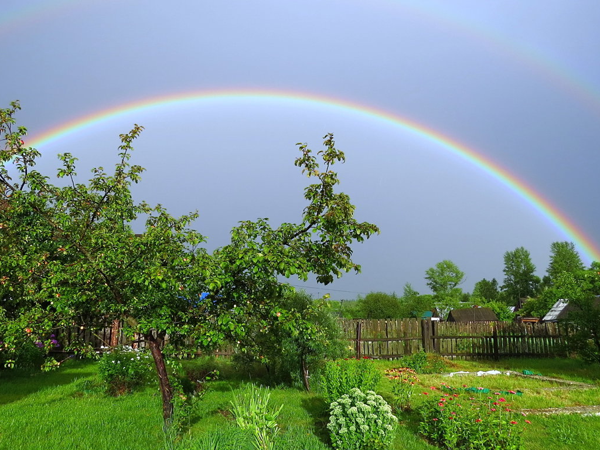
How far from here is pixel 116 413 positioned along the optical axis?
688cm

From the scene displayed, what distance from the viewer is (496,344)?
16.9m

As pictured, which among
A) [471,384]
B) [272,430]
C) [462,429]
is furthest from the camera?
[471,384]

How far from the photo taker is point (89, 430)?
592 cm

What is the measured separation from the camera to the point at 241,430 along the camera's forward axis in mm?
4103

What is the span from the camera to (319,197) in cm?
499

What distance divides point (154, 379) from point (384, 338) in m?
10.4

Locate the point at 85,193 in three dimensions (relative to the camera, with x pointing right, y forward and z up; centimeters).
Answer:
(-322, 593, 47)

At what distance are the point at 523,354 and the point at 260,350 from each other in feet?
50.2

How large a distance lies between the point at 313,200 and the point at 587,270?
2458 inches

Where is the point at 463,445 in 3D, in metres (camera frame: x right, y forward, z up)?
(2.12, 5.27, -2.86)

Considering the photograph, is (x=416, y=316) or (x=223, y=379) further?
(x=416, y=316)

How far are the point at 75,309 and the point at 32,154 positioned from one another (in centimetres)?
238

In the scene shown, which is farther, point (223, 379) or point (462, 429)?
point (223, 379)

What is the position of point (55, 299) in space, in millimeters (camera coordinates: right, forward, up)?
(-3132, 5077, -952)

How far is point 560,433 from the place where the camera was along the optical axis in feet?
20.5

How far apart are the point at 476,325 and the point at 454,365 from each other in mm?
3370

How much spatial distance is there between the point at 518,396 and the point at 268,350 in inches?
238

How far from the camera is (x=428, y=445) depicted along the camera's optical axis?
5643 millimetres

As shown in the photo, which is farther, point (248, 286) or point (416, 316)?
point (416, 316)

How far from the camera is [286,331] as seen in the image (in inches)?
349

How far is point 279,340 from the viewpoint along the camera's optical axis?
601cm

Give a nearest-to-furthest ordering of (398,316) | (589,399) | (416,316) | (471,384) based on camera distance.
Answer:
(589,399)
(471,384)
(398,316)
(416,316)
